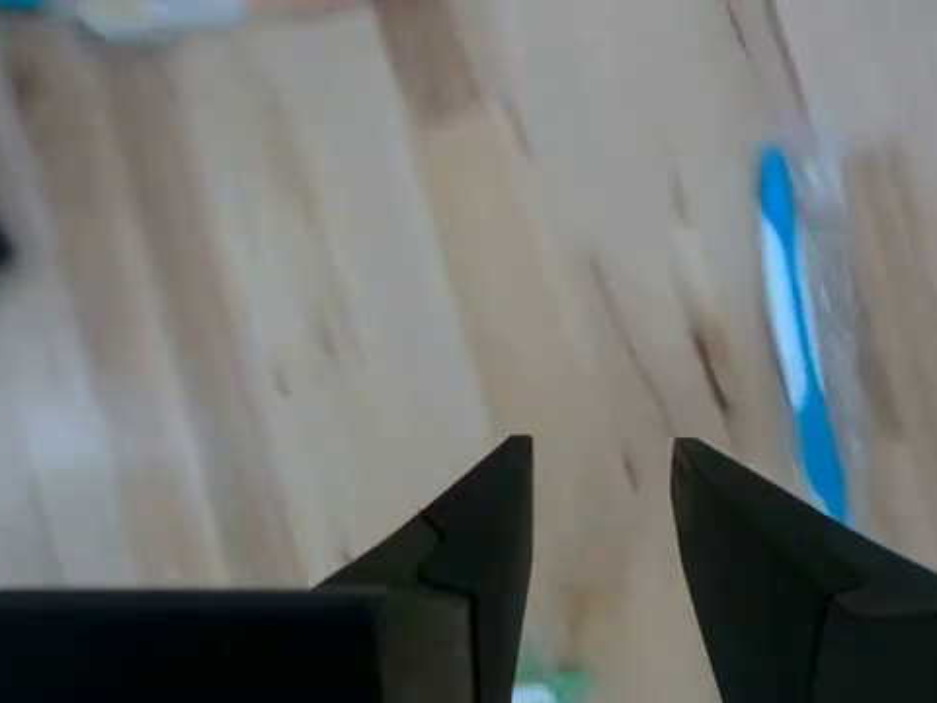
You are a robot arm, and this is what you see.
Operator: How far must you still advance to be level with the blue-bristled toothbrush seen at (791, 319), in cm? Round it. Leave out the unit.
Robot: 10
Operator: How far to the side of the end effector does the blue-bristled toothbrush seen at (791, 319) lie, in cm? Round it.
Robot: right: 7
